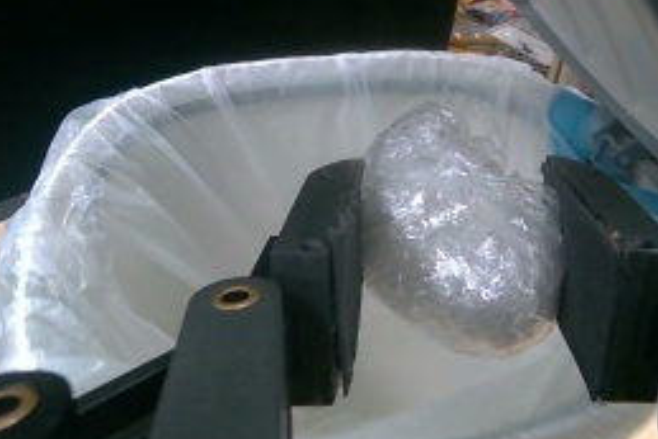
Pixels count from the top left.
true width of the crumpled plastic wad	4.3 centimeters
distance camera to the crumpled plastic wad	9.4 centimeters
